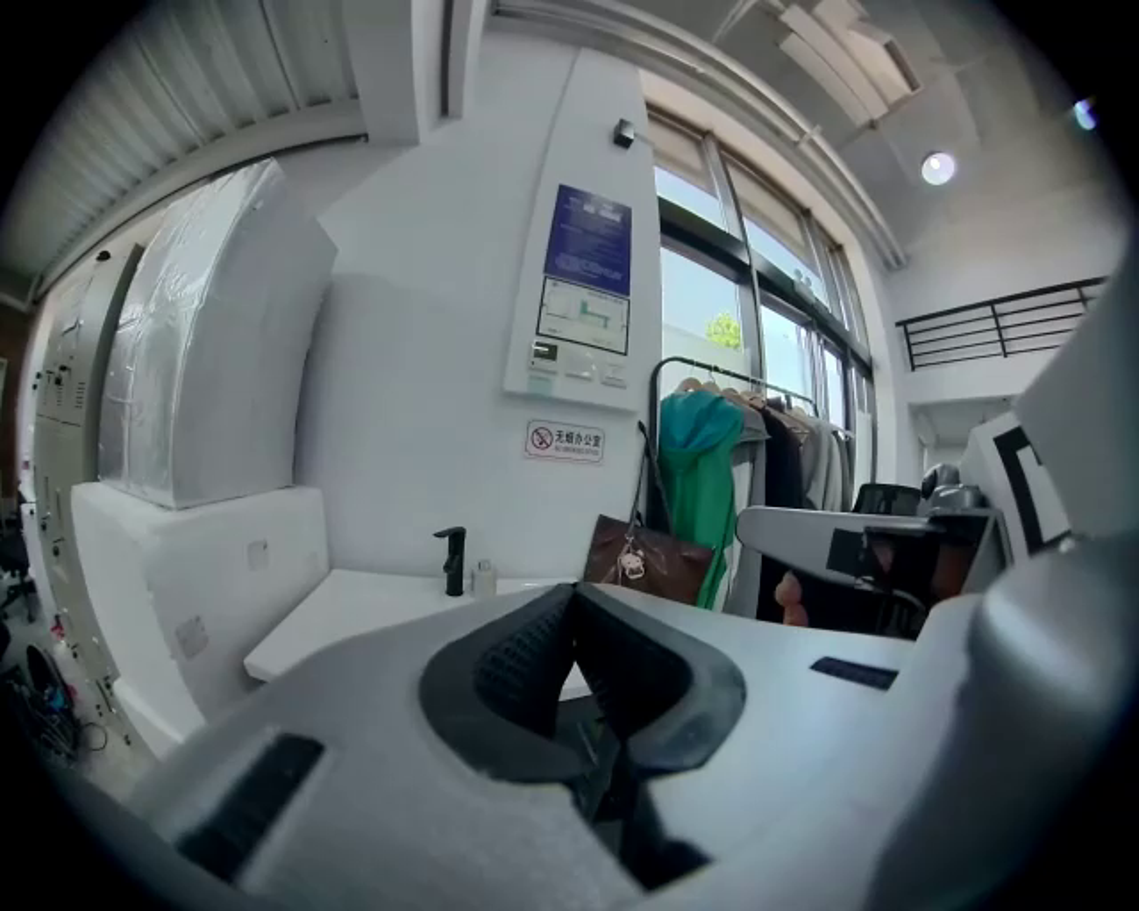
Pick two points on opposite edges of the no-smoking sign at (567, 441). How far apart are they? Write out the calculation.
Real size ≈ 24.6 cm
Edge pixels: (525, 437), (603, 446)
Size in pixels = √((603 − 525)² + (446 − 437)²) = 79 px
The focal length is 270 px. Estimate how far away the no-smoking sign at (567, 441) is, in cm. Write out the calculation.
Distance from the camera = focal length × real size / size in pixels = 270 × 24.6 / 79 = 84.1 cm
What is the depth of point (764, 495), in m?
0.673
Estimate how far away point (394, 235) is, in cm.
64.3
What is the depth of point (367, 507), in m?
0.634
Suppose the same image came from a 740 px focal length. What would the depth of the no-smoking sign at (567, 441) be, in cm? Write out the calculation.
Distance from the camera = focal length × real size / size in pixels = 740 × 24.6 / 79 = 230.4 cm
